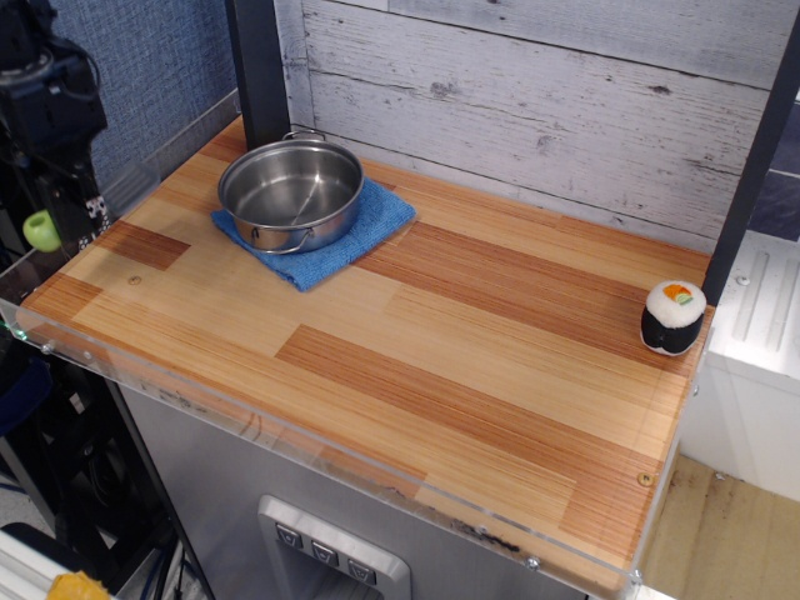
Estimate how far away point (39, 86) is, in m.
0.406
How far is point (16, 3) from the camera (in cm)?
37.9
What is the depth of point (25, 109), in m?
0.407
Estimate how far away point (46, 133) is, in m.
0.422
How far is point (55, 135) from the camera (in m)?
0.427
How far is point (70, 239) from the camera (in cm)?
45.8
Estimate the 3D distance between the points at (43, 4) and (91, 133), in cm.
7.1
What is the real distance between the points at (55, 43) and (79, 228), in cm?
10.7
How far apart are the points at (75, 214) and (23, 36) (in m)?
0.108
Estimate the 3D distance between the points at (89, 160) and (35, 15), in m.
0.076
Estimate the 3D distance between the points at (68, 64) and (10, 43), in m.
0.031
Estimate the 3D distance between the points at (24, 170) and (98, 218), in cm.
4.9
